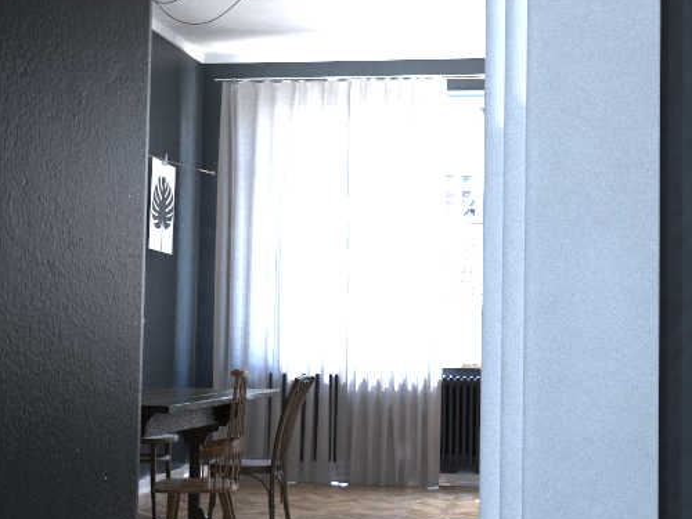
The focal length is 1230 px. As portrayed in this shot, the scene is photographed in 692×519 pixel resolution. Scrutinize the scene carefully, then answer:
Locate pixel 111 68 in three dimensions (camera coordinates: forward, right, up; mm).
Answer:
(2798, -526, 429)

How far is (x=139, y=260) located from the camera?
9.72ft

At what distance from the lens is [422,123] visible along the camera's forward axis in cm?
833

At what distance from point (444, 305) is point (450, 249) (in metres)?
0.39

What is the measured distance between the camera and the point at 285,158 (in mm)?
8547

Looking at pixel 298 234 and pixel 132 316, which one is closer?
pixel 132 316

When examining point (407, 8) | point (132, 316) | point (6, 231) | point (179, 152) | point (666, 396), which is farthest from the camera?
point (179, 152)

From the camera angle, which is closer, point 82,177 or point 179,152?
point 82,177

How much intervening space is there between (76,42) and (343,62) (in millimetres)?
6170

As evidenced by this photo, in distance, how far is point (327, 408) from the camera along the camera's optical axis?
836 centimetres

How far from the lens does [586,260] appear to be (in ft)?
2.22

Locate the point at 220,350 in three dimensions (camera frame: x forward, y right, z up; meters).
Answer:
(8.57, -0.86, -0.63)

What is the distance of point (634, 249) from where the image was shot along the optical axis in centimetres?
67

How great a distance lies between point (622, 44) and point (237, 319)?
26.2 ft

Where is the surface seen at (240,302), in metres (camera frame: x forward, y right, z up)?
(8.60, -0.73, -0.30)

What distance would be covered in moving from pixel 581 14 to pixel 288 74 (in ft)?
26.9

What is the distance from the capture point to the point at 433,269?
8251 mm

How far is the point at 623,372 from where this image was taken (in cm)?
67

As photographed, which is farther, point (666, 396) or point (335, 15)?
point (335, 15)

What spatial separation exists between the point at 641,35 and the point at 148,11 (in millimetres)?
2471

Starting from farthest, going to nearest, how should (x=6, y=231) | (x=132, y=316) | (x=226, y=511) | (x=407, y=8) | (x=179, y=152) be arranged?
(x=179, y=152), (x=407, y=8), (x=226, y=511), (x=132, y=316), (x=6, y=231)

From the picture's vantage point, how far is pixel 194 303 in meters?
8.78

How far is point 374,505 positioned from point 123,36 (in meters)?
4.88
